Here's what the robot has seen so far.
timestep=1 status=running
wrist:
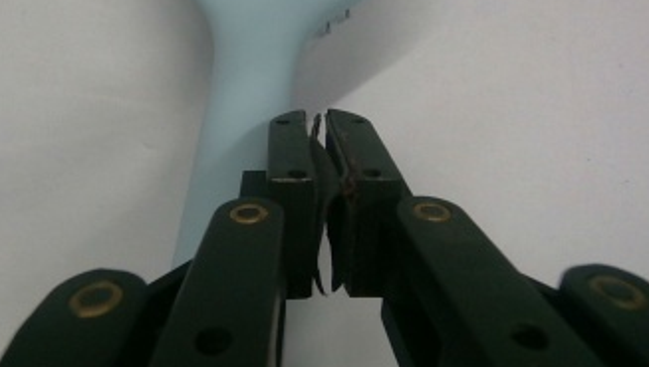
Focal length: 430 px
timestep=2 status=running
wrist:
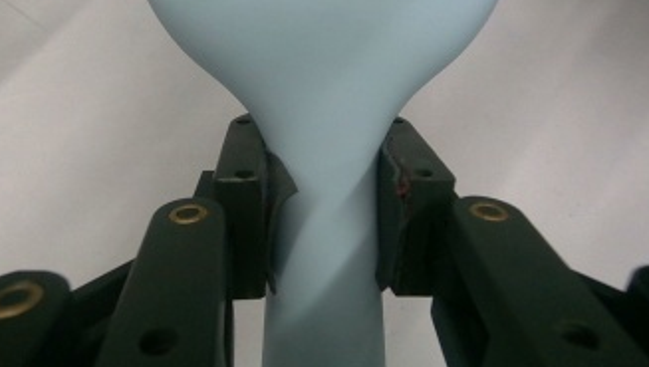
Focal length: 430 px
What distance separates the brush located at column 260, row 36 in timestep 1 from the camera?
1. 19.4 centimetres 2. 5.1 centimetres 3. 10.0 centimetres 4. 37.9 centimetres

3. 10.0 centimetres

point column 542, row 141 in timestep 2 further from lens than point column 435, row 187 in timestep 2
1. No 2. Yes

2. Yes

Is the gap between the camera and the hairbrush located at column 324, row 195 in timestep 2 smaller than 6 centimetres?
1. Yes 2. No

2. No

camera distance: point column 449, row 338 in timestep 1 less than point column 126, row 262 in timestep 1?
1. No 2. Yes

2. Yes

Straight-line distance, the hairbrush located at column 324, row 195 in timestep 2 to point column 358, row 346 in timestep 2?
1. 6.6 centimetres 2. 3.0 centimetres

2. 3.0 centimetres

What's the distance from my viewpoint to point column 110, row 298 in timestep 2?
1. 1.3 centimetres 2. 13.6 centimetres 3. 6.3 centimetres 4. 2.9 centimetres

3. 6.3 centimetres

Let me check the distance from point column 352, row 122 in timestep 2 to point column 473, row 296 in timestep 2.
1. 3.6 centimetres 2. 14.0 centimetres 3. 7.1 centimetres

1. 3.6 centimetres

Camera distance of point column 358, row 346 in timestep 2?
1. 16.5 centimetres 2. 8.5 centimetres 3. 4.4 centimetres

2. 8.5 centimetres

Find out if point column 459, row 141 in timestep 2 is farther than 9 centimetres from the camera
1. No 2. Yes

2. Yes

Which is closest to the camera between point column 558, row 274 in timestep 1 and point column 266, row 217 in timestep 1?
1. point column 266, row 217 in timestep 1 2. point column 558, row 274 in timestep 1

1. point column 266, row 217 in timestep 1

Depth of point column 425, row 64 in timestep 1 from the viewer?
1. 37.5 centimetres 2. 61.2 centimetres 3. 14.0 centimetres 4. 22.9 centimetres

3. 14.0 centimetres

